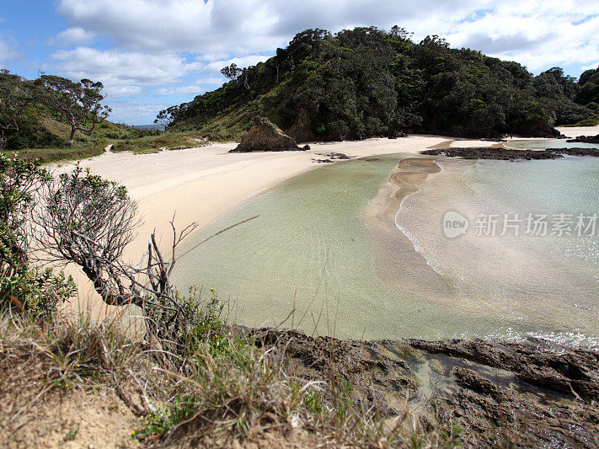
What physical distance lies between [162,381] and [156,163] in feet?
68.7

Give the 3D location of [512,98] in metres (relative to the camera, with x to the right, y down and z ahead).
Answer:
(26.76, -15.79, 38.86)

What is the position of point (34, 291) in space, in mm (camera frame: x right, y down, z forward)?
(-2782, 705, 3133)

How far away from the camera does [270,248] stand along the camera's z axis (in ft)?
25.5

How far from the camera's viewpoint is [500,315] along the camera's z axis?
504 cm

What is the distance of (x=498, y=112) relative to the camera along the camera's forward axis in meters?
37.2

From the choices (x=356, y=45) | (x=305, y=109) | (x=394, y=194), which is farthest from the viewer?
(x=356, y=45)

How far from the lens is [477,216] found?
9.64 metres

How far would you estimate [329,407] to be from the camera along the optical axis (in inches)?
99.1

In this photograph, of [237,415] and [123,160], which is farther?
[123,160]

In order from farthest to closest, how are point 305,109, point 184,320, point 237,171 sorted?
point 305,109
point 237,171
point 184,320

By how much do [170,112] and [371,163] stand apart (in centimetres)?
5543

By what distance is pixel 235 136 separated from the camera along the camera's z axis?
3684cm

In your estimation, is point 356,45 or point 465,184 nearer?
point 465,184

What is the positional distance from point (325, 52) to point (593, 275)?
1645 inches

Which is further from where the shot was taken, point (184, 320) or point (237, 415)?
point (184, 320)

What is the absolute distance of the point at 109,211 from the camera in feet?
14.0

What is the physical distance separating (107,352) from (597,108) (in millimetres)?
70388

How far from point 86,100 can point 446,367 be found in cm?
3413

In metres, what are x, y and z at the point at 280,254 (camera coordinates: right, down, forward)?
(-0.45, 0.73, 7.37)

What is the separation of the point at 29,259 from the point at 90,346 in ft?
8.54

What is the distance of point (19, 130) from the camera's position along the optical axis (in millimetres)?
24312

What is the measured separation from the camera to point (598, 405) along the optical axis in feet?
10.8
